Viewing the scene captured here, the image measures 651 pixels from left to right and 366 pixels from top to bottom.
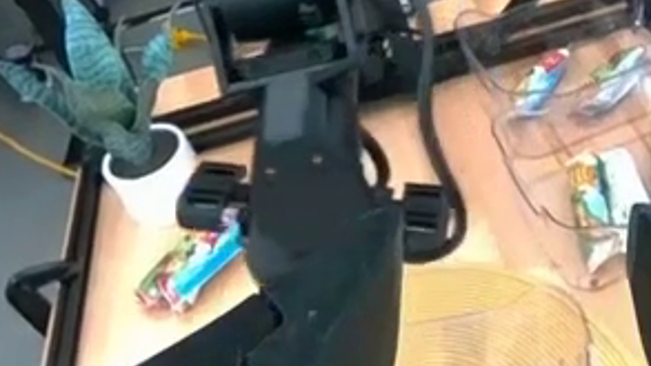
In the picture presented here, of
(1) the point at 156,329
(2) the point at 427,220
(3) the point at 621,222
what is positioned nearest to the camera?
(2) the point at 427,220

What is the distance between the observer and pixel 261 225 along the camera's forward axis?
1.218 feet

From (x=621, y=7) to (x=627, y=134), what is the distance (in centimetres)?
20.3

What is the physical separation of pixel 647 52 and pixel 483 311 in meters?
0.401

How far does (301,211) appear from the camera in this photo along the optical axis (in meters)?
0.366

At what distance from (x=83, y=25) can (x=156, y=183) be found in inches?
7.23

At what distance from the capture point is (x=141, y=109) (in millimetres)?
778

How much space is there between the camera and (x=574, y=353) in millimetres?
611

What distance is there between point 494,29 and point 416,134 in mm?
164

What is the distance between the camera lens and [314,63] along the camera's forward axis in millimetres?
385

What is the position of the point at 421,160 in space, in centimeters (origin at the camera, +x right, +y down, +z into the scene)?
(11.2, -2.6, 82.7)

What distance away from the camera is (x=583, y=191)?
69.5cm

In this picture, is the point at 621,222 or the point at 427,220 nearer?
the point at 427,220

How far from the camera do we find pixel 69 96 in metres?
0.739

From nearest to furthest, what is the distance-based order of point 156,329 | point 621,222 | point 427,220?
1. point 427,220
2. point 621,222
3. point 156,329

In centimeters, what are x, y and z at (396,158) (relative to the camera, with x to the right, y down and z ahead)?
(8.6, -2.9, 84.0)

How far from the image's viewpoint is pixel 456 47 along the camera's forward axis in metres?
0.924

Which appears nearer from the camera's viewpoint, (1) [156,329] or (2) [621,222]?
(2) [621,222]

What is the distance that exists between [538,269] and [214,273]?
0.329 metres

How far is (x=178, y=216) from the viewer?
0.518 meters

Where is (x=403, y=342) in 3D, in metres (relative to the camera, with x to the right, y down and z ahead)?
(0.074, 0.145, 0.671)

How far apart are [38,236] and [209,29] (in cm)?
203.9
